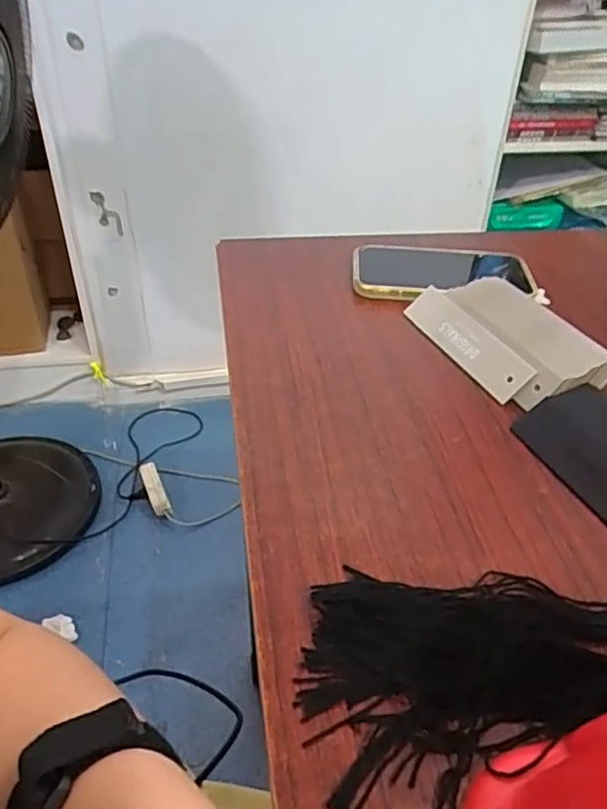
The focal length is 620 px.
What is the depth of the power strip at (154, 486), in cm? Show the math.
Edges: (144, 463), (165, 517)
Real size ~ 11.9 cm
Apparent size = sqrt((165 - 144)**2 + (517 - 463)**2) = 58 px
Distance = focal length * real size / apparent size = 620 * 11.9 / 58 = 127.2 cm
